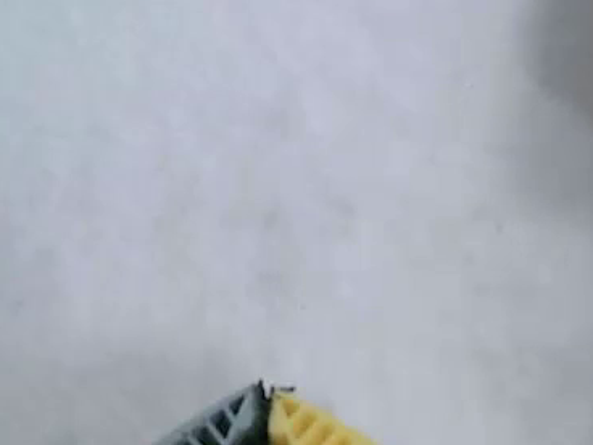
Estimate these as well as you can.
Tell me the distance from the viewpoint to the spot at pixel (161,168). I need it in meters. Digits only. 0.195
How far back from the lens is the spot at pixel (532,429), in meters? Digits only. 0.156
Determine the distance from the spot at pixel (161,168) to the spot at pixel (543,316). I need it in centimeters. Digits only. 10.4
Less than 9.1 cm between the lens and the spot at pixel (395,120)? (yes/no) no
